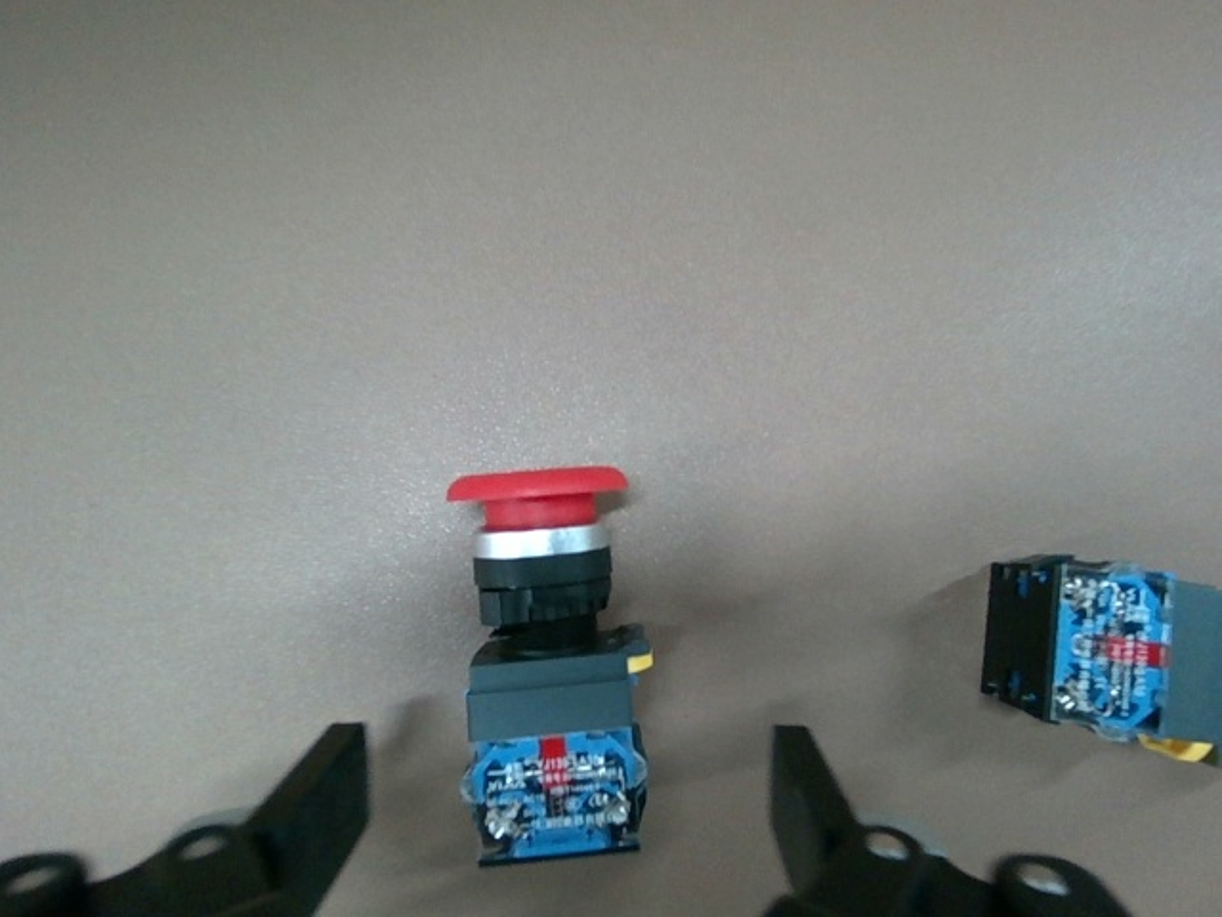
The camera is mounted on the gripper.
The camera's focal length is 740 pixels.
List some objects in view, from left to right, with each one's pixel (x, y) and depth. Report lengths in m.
red emergency stop button: [552, 497], 0.155 m
blue contact block switch: [558, 767], 0.148 m
blue contact block switch: [1117, 650], 0.156 m

